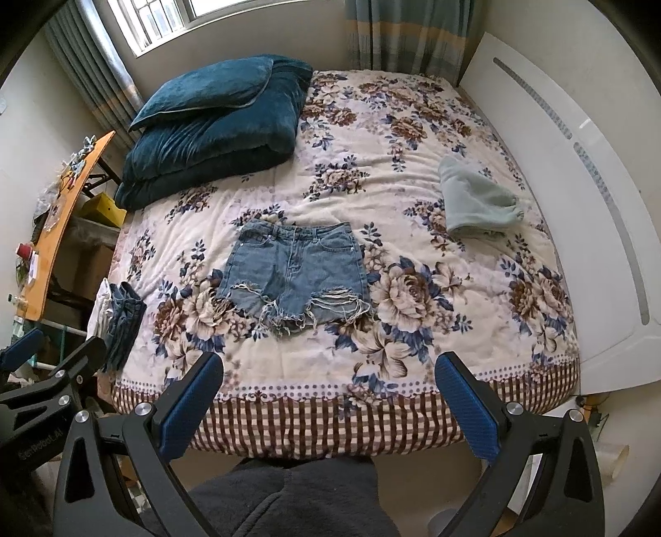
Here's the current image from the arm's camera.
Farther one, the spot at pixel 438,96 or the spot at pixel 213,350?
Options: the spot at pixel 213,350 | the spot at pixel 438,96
the spot at pixel 438,96
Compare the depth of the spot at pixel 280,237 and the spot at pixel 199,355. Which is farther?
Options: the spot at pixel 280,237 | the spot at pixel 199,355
the spot at pixel 280,237
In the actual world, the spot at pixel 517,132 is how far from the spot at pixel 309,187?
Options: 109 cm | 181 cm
109 cm
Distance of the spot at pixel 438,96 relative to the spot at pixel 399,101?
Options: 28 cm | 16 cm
28 cm
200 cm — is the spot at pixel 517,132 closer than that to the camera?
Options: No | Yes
Yes
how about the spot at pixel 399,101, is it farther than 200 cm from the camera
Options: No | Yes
No
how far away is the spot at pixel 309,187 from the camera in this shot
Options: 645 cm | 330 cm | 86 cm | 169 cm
86 cm
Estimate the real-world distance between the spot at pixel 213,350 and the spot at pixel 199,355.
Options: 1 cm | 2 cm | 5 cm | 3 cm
5 cm
